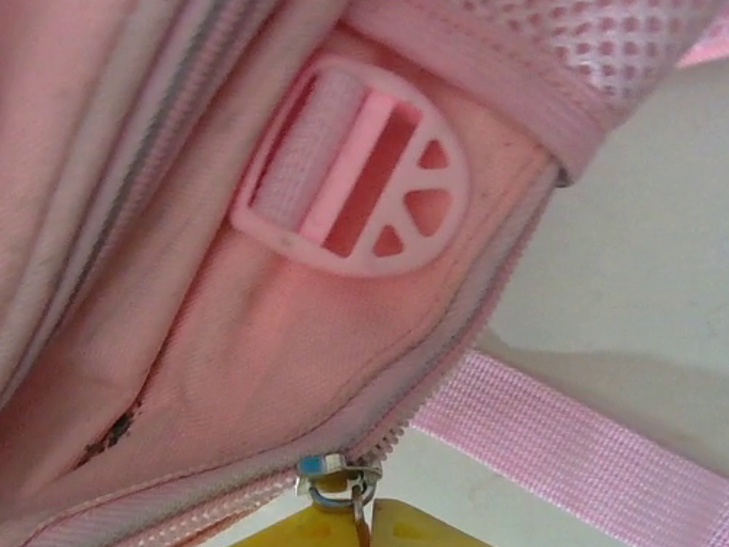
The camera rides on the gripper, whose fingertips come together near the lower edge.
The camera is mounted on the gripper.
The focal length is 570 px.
how far is the loose pink strap in front of gripper along the direction its pointing
Give it in centimetres. Round it.
4 cm.
You're trying to reach the loose pink strap. Move left or right?
Right.
